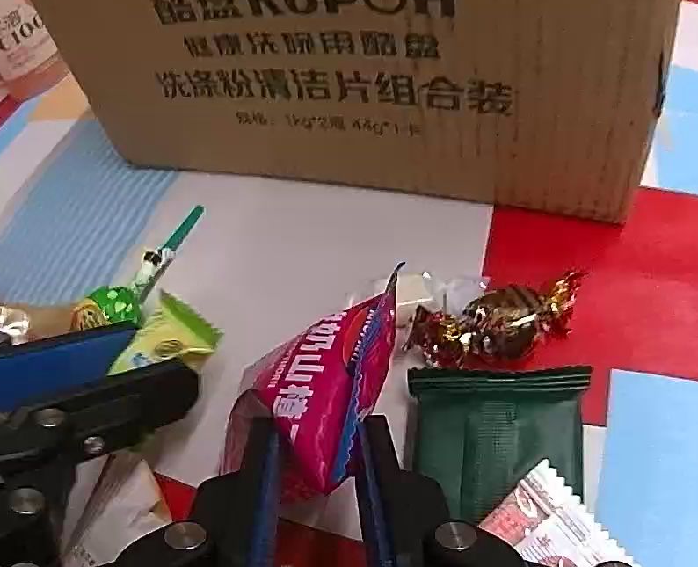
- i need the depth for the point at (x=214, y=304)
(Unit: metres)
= 0.196
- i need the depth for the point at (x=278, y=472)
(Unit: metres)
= 0.101
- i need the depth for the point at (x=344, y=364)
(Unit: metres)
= 0.117
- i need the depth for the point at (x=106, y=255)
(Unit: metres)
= 0.223
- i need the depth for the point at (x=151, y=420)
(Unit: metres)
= 0.137
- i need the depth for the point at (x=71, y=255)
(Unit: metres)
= 0.228
